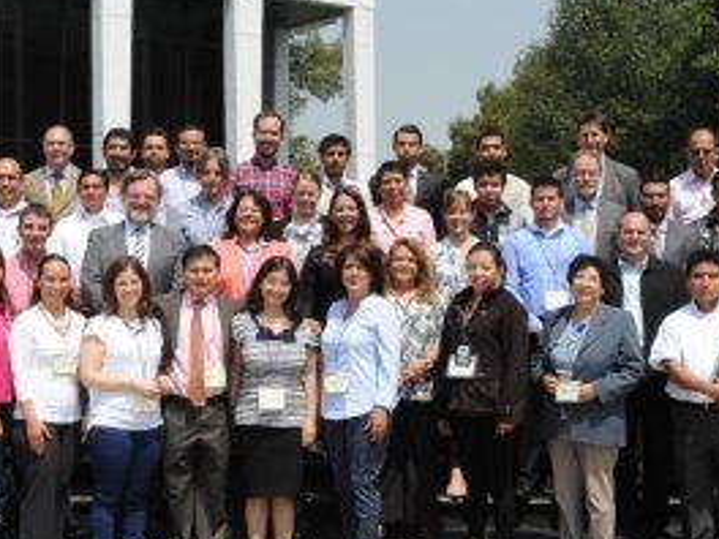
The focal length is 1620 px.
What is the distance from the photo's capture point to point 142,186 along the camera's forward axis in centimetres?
838

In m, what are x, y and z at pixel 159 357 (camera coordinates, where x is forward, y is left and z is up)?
(7.62, 0.95, -0.42)

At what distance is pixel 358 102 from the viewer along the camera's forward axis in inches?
1343

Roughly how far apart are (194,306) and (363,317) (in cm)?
81

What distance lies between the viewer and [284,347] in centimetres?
763

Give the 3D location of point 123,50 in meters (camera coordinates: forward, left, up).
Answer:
(31.12, 4.57, 4.26)

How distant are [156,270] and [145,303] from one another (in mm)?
805

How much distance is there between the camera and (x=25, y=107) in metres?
30.6

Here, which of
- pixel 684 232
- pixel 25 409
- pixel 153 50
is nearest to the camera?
pixel 25 409

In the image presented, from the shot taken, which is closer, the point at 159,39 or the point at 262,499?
the point at 262,499

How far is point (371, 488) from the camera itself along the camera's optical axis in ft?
25.0

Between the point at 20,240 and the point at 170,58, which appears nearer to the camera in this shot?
the point at 20,240

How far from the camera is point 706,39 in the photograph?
38.9 meters

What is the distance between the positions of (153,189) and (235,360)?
1259 mm

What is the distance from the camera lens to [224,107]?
33604mm

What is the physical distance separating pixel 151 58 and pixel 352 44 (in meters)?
4.45

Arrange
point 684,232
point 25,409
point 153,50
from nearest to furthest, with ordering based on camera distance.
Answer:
point 25,409 < point 684,232 < point 153,50

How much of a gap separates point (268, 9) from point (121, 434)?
93.7 ft

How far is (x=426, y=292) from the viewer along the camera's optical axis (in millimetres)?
7946

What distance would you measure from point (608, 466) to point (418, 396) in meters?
0.95

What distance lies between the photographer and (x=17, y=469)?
750 centimetres

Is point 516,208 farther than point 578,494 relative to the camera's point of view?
Yes

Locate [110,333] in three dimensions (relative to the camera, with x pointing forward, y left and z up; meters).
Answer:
(7.53, 1.17, -0.30)
